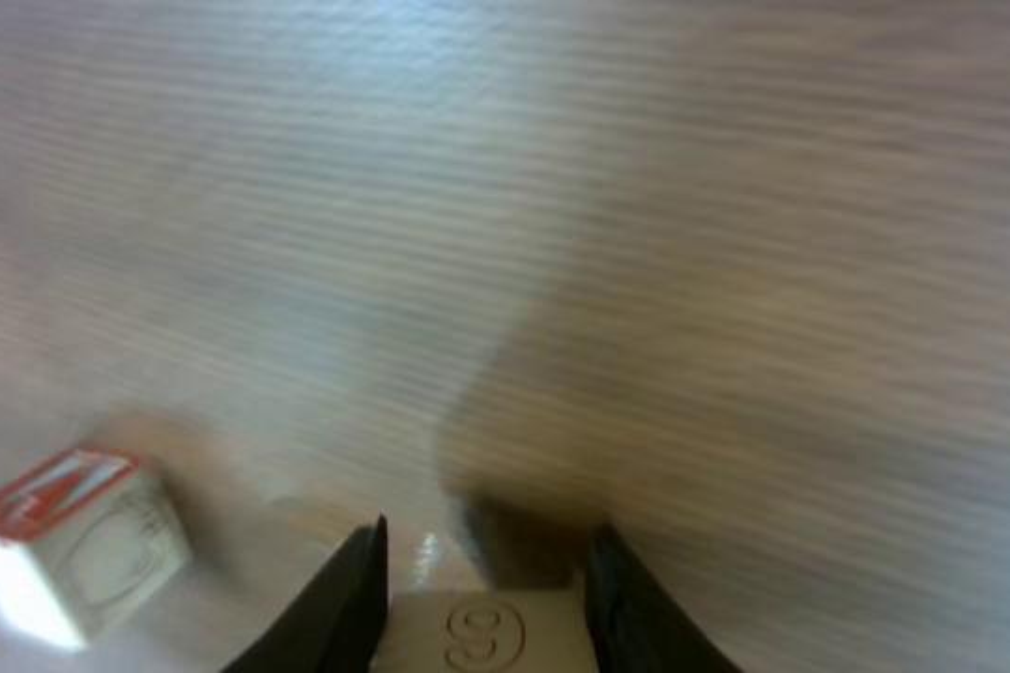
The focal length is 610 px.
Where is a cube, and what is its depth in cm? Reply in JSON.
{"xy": [68, 544], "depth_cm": 12.9}
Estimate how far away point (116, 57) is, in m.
0.10
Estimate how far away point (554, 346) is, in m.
0.09
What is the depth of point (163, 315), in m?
0.12
